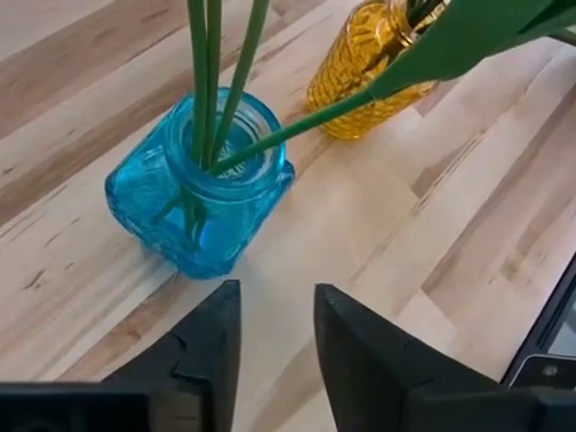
To aim directly at the yellow vase at pixel 377,36, the end effector must shift, in its own camera frame, up.
The forward offset of the blue vase at pixel 164,195 from the gripper's fingertips along the gripper's pointing direction is 7.6 cm.
The distance from the camera to the yellow vase at pixel 377,36 is 25.1 cm.
The blue vase at pixel 164,195 is positioned to the gripper's left.
To be in line with the yellow vase at pixel 377,36, the fingertips should slide 7.0 cm right.
